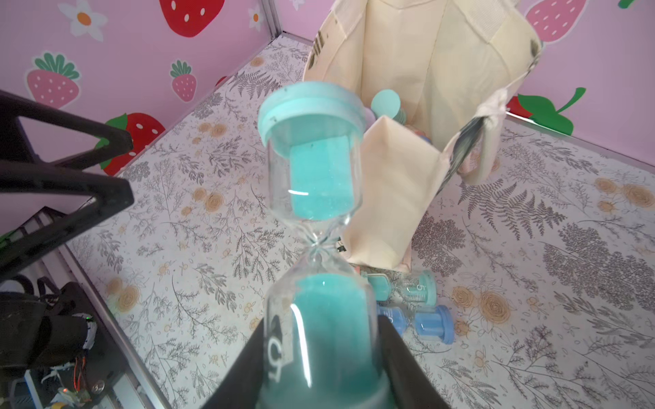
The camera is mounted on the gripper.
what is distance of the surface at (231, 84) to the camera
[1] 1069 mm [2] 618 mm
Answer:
2
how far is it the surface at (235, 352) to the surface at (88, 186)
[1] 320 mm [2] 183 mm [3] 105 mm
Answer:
1
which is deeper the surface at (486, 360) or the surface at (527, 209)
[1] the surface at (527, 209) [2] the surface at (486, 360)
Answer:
1
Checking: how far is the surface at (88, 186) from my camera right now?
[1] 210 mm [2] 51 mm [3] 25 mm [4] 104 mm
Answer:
4
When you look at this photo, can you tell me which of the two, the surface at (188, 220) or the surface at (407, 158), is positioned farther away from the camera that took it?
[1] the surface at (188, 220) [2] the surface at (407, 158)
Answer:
1
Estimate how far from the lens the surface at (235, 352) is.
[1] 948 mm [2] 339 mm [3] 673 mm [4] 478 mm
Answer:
2
